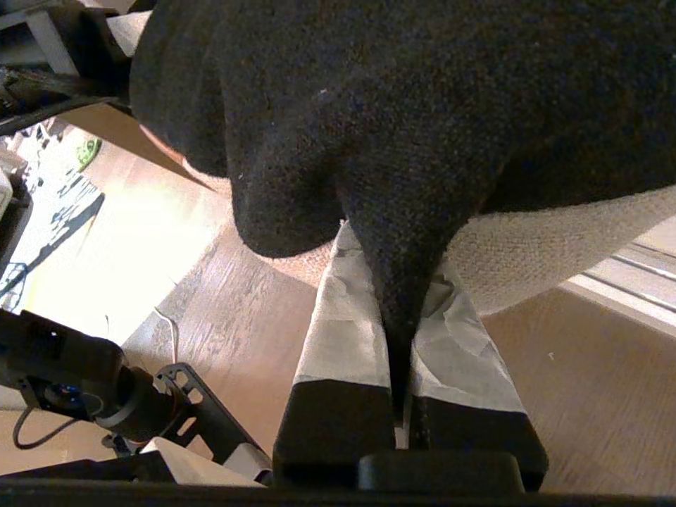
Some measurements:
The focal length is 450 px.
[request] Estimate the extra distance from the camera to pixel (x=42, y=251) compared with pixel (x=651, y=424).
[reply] 6 feet
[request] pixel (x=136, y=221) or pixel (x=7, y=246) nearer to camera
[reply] pixel (x=136, y=221)
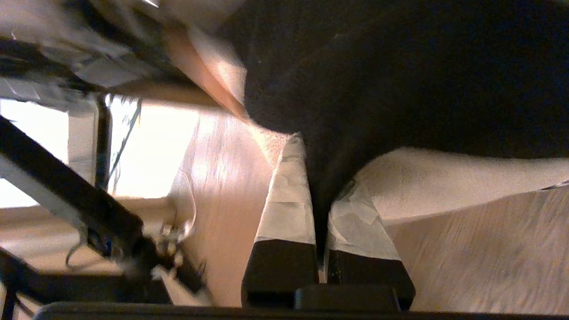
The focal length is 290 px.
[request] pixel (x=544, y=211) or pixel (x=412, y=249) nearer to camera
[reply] pixel (x=544, y=211)
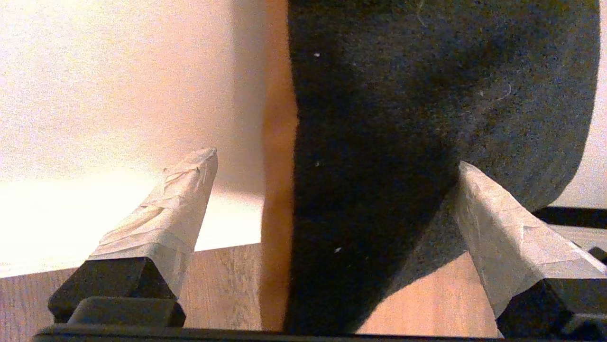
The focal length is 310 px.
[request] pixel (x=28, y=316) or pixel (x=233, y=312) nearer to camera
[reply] pixel (x=28, y=316)
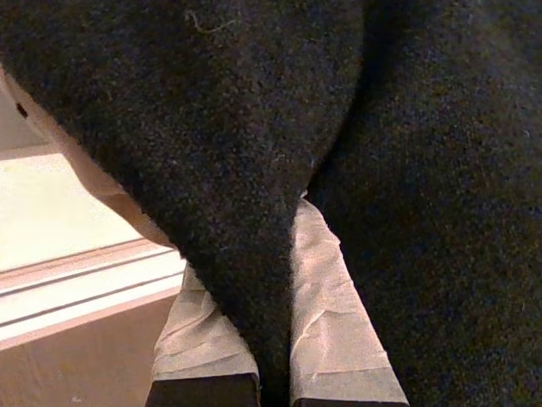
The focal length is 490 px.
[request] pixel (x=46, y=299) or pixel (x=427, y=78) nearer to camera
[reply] pixel (x=427, y=78)
